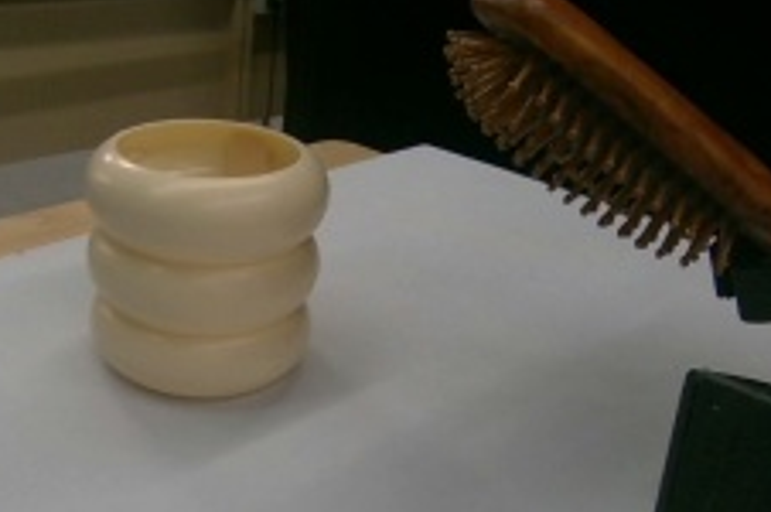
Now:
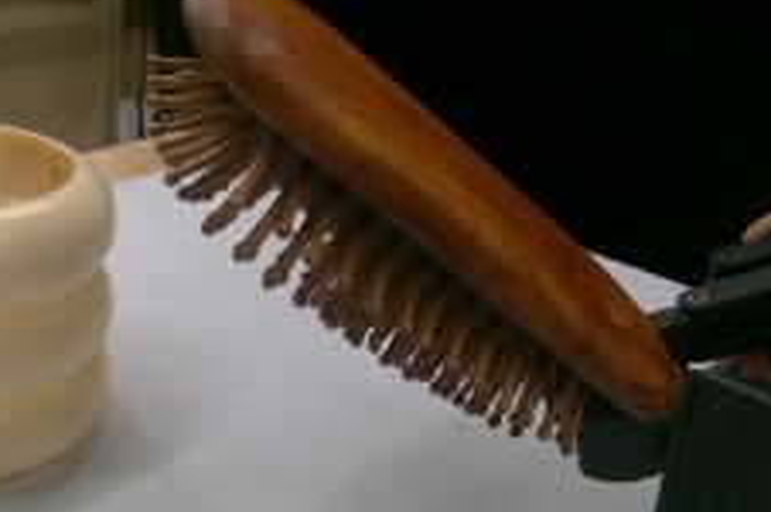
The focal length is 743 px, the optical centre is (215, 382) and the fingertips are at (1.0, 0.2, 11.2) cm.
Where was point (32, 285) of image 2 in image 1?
[273, 237]
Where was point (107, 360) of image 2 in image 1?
[308, 314]
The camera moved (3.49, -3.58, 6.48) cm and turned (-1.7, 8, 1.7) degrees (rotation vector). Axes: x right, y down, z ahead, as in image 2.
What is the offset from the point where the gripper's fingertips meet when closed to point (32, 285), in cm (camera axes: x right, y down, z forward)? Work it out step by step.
In image 1: (273, 237)
Lens distortion: small
Corrected for the turn = (273, 237) rotated by (1.7, -8, -1.7) degrees = (164, 214)
Shift in x = 164 - 32 = 132 px
Pixels from centre = 164 - 215 = -51 px
Depth = (focal length · move right - pixels from centre · move ahead) / shift = (743 · 3.49 - (-51) · 6.48) / 132 = (2593.07 - (-330.48)) / 132 = 2923.55 / 132 = 22.1 cm
Right of the camera = (x - centre x) · depth / focal length = (32 - 215) · 22.1 / 743 = -5.4 cm
Down from the camera = (y - centre y) · depth / focal length = (285 - 382) · 22.1 / 743 = -2.9 cm
From the fingertips = (right, down, depth) - fingertips = (-5.4, -2.9, 22.1) - (1.0, 0.2, 11.2) = (-6.4, -3.1, 10.9) cm
Between the fingers? no
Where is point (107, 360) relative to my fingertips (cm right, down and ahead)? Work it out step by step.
In image 1: (308, 314)
Lens distortion: small
Corrected for the turn = (308, 314) rotated by (1.7, -8, -1.7) degrees = (202, 291)
Shift in x = 202 - 107 = 95 px
Pixels from centre = 202 - 215 = -13 px
Depth = (focal length · move right - pixels from centre · move ahead) / shift = (743 · 3.49 - (-13) · 6.48) / 95 = (2593.07 - (-84.24)) / 95 = 2677.31 / 95 = 28.2 cm
Right of the camera = (x - centre x) · depth / focal length = (107 - 215) · 28.2 / 743 = -4.1 cm
Down from the camera = (y - centre y) · depth / focal length = (360 - 382) · 28.2 / 743 = -0.8 cm
From the fingertips = (right, down, depth) - fingertips = (-4.1, -0.8, 28.2) - (1.0, 0.2, 11.2) = (-5.1, -1.0, 17.0) cm
Between the fingers? no
